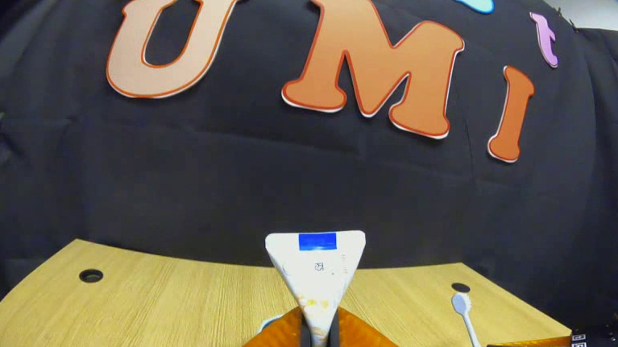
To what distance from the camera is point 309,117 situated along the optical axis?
498 millimetres

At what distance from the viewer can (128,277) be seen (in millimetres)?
410

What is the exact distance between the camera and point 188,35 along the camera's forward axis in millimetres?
416

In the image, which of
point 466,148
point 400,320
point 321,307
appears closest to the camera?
point 321,307

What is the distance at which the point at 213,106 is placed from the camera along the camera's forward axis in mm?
463

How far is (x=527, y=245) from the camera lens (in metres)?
0.739

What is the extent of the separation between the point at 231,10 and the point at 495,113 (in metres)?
0.704

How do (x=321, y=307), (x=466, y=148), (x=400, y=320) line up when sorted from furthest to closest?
(x=466, y=148)
(x=400, y=320)
(x=321, y=307)

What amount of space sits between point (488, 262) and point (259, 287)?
31.19 inches

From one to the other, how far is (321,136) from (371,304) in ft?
1.360

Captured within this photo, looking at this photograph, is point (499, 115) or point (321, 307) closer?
point (321, 307)

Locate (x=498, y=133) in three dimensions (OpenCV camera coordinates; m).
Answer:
(0.513, -0.138, 0.560)

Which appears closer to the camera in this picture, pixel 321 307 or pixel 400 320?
pixel 321 307

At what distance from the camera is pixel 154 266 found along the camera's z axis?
0.483 metres

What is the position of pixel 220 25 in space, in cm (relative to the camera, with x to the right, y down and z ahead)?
(-17.9, -34.7, 42.2)

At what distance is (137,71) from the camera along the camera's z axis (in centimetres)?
41.5

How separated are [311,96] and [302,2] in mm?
243

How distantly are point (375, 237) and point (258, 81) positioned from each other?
1.562 feet

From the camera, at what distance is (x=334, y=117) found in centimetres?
50.6

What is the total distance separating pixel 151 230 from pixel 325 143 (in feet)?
1.483

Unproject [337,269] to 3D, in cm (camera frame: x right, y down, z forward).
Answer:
(1.5, 5.7, 12.6)

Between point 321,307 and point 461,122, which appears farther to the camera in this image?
point 461,122

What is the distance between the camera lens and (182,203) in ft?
1.643
